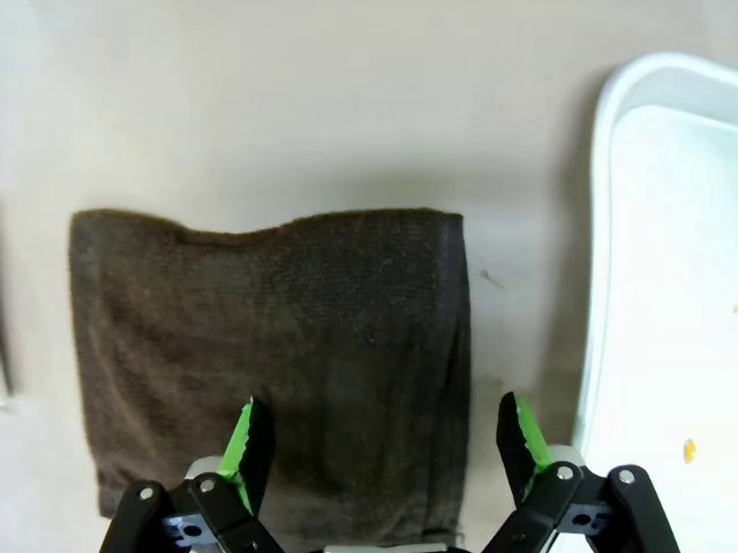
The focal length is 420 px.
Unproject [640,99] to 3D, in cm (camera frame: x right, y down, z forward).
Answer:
(10.5, -7.2, 12.8)

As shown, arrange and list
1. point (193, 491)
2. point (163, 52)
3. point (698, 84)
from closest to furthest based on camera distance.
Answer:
point (193, 491) → point (698, 84) → point (163, 52)

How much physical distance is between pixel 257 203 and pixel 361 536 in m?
0.145

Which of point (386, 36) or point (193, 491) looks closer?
point (193, 491)

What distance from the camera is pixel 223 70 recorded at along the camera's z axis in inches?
5.77

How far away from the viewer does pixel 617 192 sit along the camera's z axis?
14.1 centimetres

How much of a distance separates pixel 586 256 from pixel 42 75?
0.271 meters

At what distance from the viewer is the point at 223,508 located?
0.281 ft

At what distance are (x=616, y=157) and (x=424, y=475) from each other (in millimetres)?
147

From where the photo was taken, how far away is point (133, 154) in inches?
6.02

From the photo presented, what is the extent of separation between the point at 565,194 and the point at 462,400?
0.088 m

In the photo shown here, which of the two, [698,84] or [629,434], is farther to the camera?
[629,434]

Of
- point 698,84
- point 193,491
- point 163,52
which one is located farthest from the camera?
point 163,52

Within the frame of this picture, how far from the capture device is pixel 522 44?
13.8 cm

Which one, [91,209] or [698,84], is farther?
[91,209]

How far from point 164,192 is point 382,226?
90mm

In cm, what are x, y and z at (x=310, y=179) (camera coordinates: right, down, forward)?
(-2.1, -3.9, 15.0)

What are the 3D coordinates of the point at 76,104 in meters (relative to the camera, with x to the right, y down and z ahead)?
(-0.138, -0.085, 0.151)

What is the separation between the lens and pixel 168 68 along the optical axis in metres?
0.147

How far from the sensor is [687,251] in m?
0.143

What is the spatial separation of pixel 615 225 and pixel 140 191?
19.1cm

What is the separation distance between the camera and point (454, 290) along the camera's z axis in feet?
0.480

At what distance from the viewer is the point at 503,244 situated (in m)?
0.149
